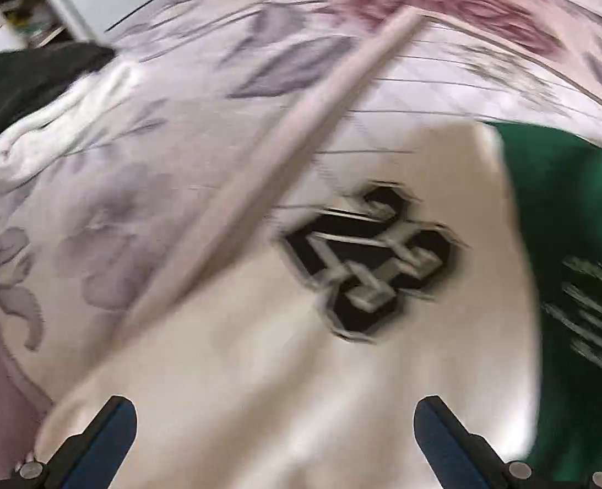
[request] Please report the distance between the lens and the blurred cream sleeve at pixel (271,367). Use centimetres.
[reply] 21.6 cm.
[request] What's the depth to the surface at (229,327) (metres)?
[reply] 0.235 m.
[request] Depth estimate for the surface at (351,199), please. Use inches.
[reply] 10.9 in.
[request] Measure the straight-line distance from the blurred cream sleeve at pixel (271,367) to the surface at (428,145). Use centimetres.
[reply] 24.5 cm.
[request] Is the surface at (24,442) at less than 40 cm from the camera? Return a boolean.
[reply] True
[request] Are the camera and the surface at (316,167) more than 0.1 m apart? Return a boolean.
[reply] True
